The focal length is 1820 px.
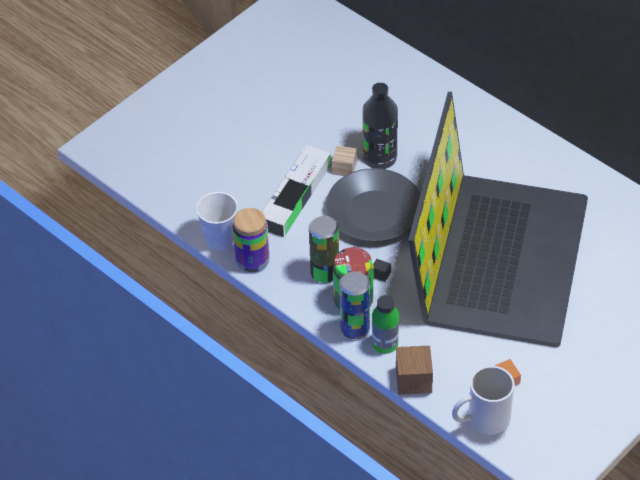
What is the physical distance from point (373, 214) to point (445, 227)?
0.509ft

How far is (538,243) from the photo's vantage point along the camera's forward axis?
131.48 inches

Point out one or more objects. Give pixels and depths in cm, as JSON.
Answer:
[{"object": "block", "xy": [381, 269], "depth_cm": 328.6}, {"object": "cup", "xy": [217, 219], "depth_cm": 337.4}]

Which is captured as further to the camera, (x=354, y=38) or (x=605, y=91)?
(x=354, y=38)

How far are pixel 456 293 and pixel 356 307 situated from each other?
0.22 metres

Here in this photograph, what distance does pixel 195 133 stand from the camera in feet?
11.65

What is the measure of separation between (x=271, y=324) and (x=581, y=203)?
100.3cm

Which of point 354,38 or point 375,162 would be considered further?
point 354,38

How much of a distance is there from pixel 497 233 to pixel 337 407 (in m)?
0.81

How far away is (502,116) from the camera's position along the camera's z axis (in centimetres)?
356.4

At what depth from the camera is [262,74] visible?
365.3 centimetres

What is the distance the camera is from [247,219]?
128.06 inches

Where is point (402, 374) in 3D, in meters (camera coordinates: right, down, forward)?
(0.140, 0.229, 3.099)

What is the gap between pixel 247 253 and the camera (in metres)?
3.28

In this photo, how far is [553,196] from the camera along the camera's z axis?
134.33 inches

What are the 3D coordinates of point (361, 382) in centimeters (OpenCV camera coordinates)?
(9.2, 31.7, 405.2)

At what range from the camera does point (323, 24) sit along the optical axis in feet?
12.28

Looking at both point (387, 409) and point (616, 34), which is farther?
point (387, 409)
